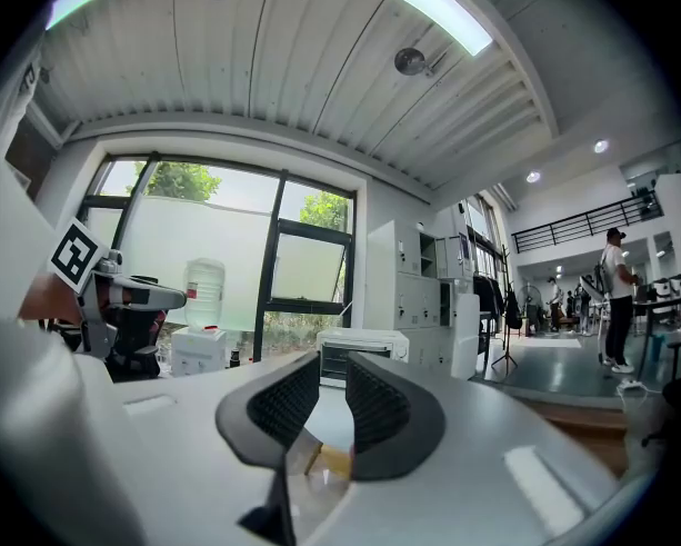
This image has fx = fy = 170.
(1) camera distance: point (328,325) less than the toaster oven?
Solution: no
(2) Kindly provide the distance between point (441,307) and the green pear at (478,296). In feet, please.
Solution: I can't see the green pear here.
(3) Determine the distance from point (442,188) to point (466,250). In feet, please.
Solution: 4.2 feet
